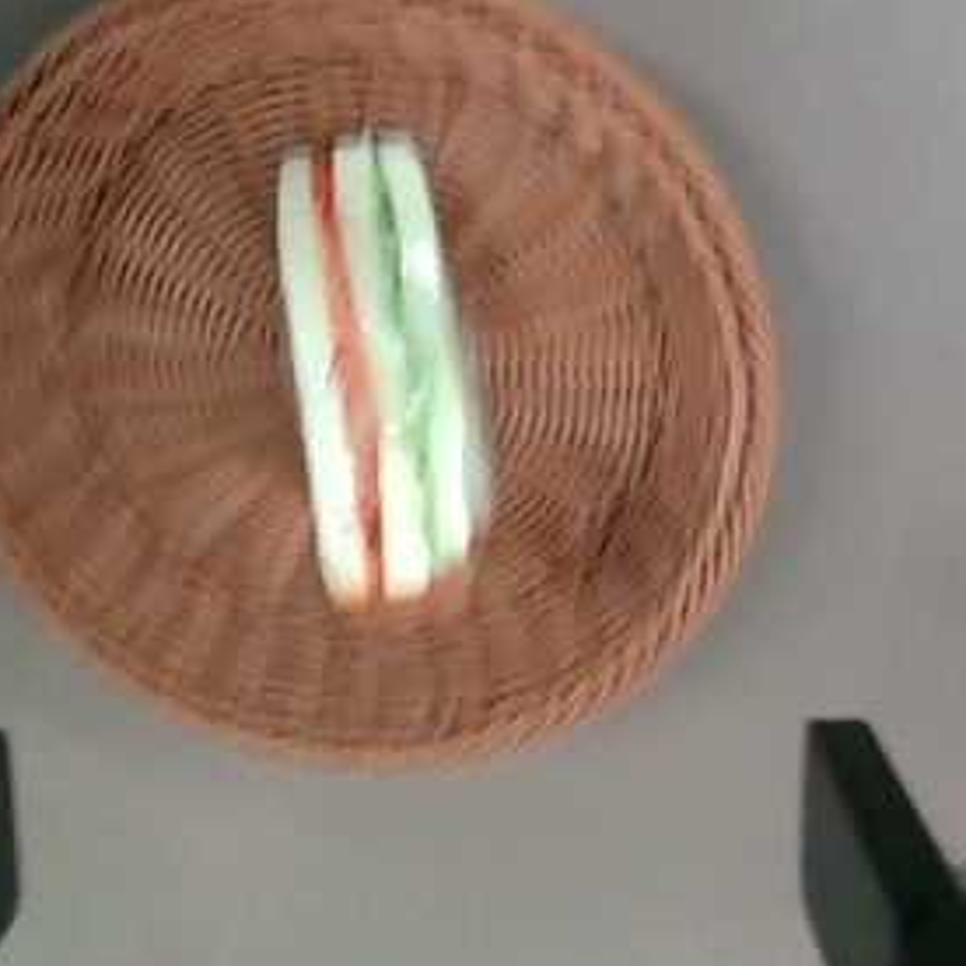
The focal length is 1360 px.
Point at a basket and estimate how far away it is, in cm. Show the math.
Pixel: (96, 309)
Edges: (22, 75), (681, 646)
Size in the image = √((681 − 22)² + (646 − 75)²) = 872 px
Actual size ≈ 29.0 cm
Distance from the camera = focal length × actual size / size in the image = 1360 × 29.0 / 872 = 45.2 cm
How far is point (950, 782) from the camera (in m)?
0.546
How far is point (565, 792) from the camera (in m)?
0.560
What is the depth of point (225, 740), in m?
0.502
